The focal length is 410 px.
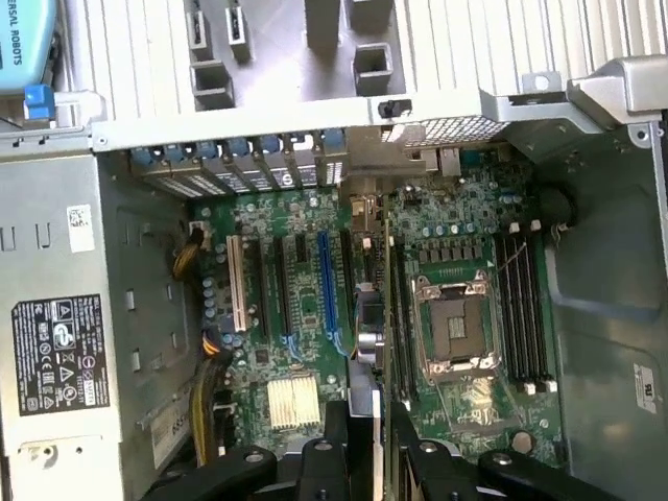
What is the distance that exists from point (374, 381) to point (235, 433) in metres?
0.29

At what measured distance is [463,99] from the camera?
23.4 centimetres

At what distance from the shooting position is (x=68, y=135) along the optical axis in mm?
229

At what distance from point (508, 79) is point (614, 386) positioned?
0.30m

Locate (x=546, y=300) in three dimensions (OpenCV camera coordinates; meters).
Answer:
(0.201, 0.042, 0.385)

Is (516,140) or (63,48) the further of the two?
(63,48)

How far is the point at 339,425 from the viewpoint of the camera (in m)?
0.11

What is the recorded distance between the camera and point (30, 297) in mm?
229

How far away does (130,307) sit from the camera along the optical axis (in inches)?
10.09

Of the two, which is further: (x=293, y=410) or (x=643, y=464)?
(x=293, y=410)

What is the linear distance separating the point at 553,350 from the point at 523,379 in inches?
1.66

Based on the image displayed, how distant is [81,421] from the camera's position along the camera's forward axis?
0.750 feet

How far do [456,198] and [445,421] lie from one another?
0.677ft

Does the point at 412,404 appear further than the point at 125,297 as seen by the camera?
Yes

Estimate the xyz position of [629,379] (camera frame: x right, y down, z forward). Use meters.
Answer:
(0.209, 0.088, 0.286)

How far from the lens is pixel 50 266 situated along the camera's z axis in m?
0.23

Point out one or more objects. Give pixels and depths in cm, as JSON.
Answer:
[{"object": "CPU socket", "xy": [455, 330], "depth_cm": 38.1}, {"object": "gpu", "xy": [377, 344], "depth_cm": 13.8}]

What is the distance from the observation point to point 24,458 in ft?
0.74
